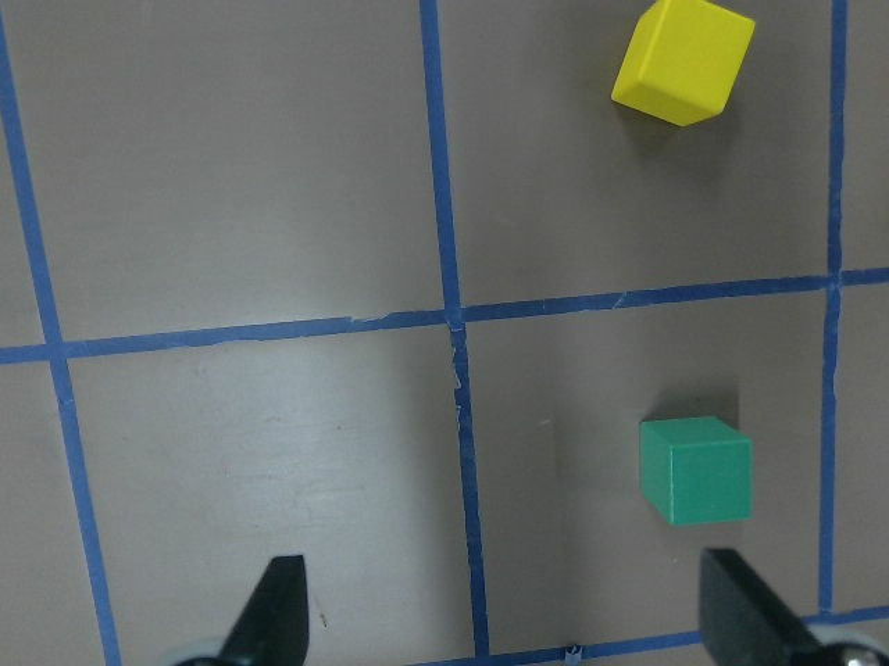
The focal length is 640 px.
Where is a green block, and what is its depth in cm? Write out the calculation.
Pixel: (693, 471)
Opposite edges: (639, 470), (752, 470)
Apparent size = 752 − 639 = 113 px
Actual size ≈ 6.7 cm
Distance from the camera = focal length × actual size / apparent size = 640 × 6.7 / 113 = 37.9 cm
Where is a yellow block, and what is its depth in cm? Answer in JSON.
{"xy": [685, 60], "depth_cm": 33.1}
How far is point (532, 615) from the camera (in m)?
0.43
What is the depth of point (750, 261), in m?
0.40
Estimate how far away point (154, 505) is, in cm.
40.1
